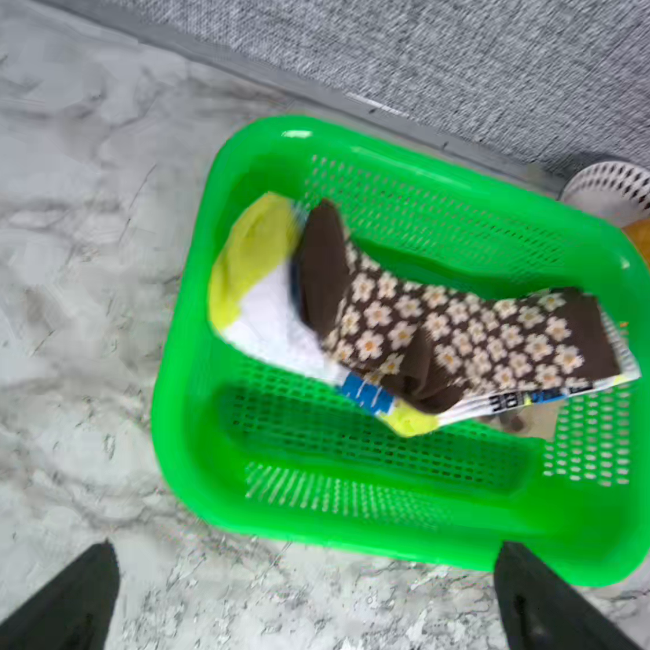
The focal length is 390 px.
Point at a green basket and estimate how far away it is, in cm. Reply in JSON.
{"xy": [280, 461], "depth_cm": 32.2}
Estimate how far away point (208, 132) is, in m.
0.361
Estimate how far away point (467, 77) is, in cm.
39.6
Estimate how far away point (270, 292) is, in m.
0.239
